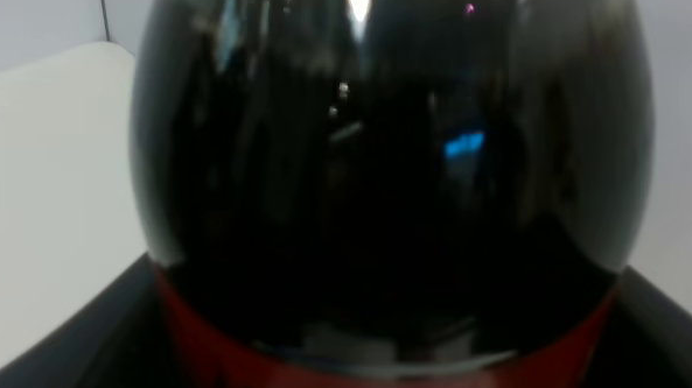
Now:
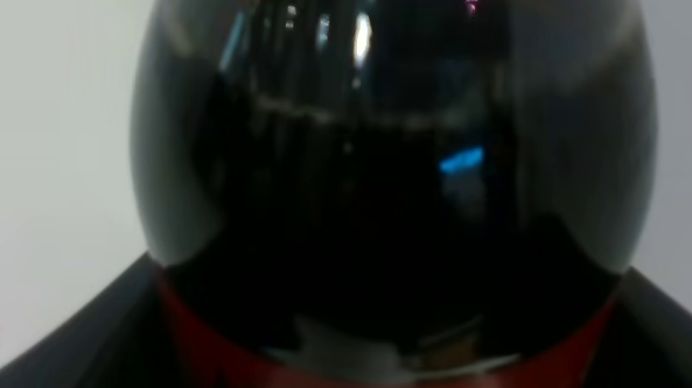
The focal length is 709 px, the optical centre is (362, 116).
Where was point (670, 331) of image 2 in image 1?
on the gripper
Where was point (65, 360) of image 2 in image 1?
on the gripper
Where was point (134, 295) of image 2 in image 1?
on the gripper
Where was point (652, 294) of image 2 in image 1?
on the gripper
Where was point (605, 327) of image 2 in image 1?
on the gripper
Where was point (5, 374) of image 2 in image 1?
on the gripper
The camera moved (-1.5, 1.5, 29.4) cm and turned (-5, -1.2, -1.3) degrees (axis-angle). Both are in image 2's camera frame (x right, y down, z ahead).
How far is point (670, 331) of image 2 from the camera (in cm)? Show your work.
Match in image 1: it moves with the camera, so can't triangulate
Depth ≈ 9.2 cm
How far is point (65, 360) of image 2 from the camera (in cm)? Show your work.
Match in image 1: it moves with the camera, so can't triangulate
Depth ≈ 8.2 cm
